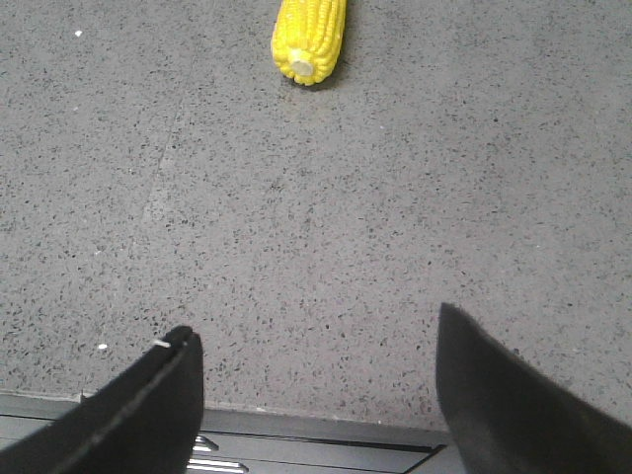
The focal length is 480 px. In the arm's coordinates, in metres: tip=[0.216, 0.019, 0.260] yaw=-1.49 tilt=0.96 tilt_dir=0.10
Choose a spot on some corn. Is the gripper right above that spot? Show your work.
Corn: pixel (306, 43)
Spot straight below the gripper: (339, 464)
Error right in the picture ≈ -0.011 m
Error up in the picture ≈ 0.266 m
Picture right, in the arm's axes = (cos(yaw), sin(yaw)) = (cos(-1.49), sin(-1.49)) = (0.081, -0.997)
Picture up, in the arm's axes = (-sin(yaw), cos(yaw)) = (0.997, 0.081)
Move = error right × picture right + error up × picture up = -0.011 × (0.081, -0.997) + 0.266 × (0.997, 0.081) = (0.264, 0.033) m
Goal = tip + move = (0.216, 0.019) + (0.264, 0.033) = (0.480, 0.052) m
Length of the move = √(0.264² + 0.033²) = 0.266 m
Lined up (within 0.02 m)? 0.266 ≥ 0.02, so no
